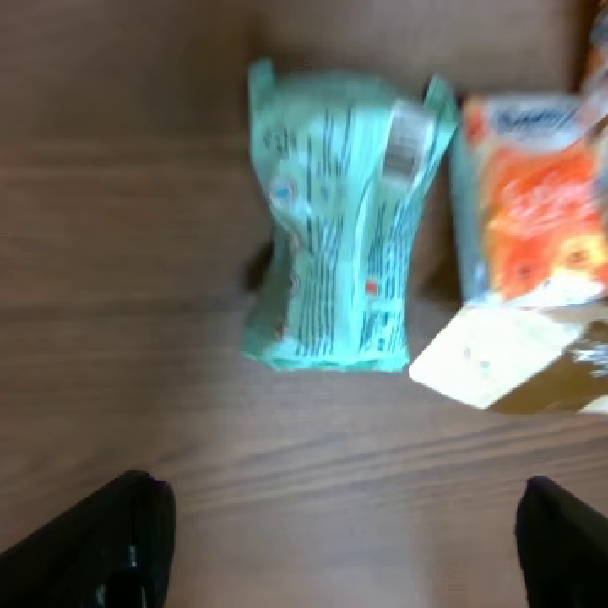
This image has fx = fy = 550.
I'm wondering whether the orange packet is less wide than 3 cm.
Options: Yes | No
-> No
What is the longest dimension of the orange packet?
Options: 34.1 cm | 7.5 cm | 16.0 cm
-> 7.5 cm
